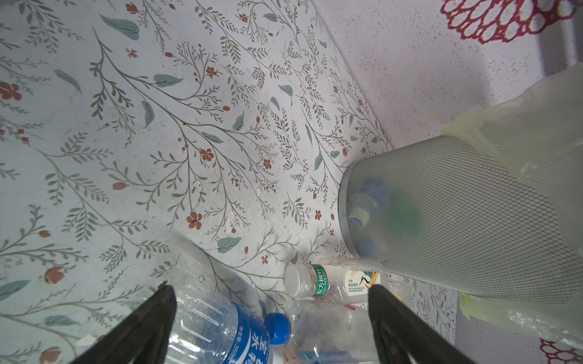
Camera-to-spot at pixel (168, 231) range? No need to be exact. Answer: 0.22 m
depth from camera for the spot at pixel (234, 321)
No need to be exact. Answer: 0.19 m
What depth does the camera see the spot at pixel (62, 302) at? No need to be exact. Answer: 0.17 m
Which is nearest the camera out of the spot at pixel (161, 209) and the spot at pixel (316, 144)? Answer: the spot at pixel (161, 209)
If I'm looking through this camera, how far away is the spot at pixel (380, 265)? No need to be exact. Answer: 0.33 m
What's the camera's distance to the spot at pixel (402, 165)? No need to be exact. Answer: 0.32 m
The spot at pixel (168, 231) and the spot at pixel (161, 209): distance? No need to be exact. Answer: 0.02 m
